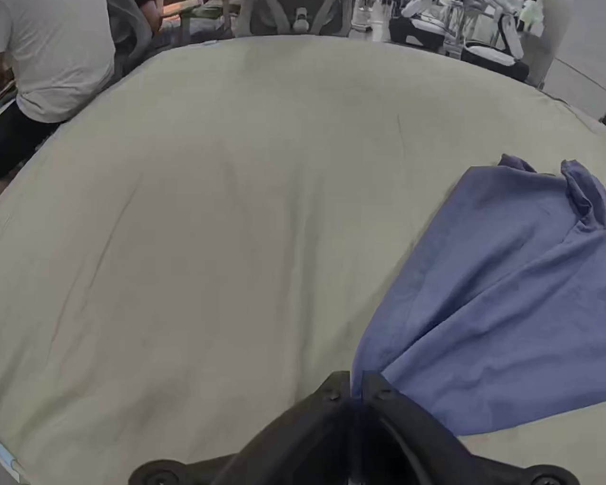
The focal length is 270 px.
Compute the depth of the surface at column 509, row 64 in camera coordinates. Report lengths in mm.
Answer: Around 1703 mm.
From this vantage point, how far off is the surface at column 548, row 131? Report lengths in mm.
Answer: Around 409 mm.
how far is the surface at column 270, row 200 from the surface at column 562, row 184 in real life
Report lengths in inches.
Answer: Around 15.3 in.
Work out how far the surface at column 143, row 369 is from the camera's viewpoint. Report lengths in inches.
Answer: Around 6.9 in.
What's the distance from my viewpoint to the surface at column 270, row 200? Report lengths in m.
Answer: Around 0.267 m.
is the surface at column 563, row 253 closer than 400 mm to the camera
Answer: Yes.
